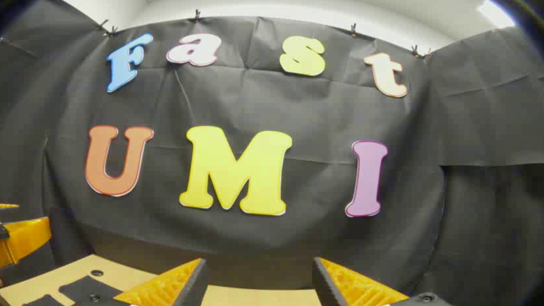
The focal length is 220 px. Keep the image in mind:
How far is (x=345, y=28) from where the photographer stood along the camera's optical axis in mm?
997

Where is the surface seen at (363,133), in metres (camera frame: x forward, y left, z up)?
(0.783, -0.363, 0.093)

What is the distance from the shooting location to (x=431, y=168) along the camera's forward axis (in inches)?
31.20

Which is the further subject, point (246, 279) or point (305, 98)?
point (305, 98)

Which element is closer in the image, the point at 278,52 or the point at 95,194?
the point at 95,194

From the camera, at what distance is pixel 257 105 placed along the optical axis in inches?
29.46

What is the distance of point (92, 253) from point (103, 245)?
0.145 metres

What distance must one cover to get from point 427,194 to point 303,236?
630 millimetres

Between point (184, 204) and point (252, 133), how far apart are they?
1.153 ft

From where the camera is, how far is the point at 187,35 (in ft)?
2.500

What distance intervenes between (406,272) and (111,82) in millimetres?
1604

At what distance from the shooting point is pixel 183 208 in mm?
617

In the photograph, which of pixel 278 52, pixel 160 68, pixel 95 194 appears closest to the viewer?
pixel 95 194

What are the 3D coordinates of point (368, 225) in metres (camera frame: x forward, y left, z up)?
(0.697, -0.370, -0.298)

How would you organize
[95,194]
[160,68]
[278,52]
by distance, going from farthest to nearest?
[278,52] > [160,68] > [95,194]

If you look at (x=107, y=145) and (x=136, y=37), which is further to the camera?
(x=136, y=37)

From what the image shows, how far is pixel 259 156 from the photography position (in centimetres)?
68.5

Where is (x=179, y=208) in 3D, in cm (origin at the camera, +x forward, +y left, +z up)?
(61.3, 30.1, -19.9)

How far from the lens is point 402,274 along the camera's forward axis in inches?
25.76

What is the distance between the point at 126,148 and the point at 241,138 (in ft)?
1.393

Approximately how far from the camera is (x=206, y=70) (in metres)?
0.743

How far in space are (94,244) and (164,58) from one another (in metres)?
0.936

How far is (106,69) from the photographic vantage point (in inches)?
26.27
